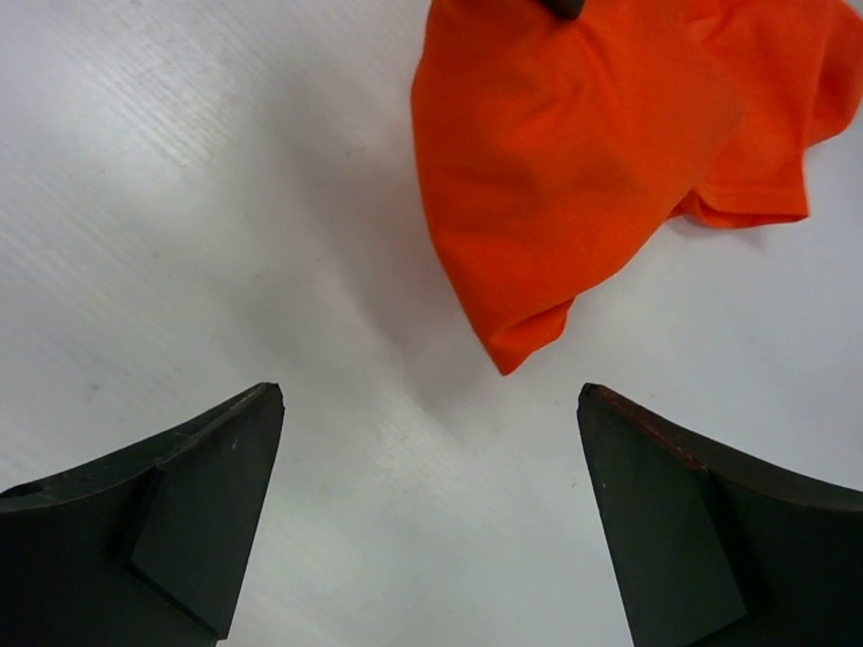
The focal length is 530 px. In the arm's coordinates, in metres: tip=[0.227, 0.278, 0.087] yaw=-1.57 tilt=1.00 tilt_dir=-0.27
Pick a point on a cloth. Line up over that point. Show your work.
Cloth: at (564, 135)
Going straight down, the gripper lands at: (353, 386)
Gap right in the image ≈ 0.034 m
Gap up in the image ≈ 0.073 m
Image right, in the arm's axes = (cos(yaw), sin(yaw)) = (cos(-1.57), sin(-1.57)) = (0.001, -1.000)
Image up, in the arm's axes = (-sin(yaw), cos(yaw)) = (1.000, 0.001)
Move = gap right * image right + gap up * image up = 0.034 * (0.001, -1.000) + 0.073 * (1.000, 0.001) = (0.073, -0.034) m
Goal = tip + move = (0.227, 0.278) + (0.073, -0.034) = (0.300, 0.244) m
Distance to move = sqrt(0.073^2 + (-0.034)^2) = 0.081 m
Lined up already (within 0.02 m)? 0.081 >= 0.02, so no
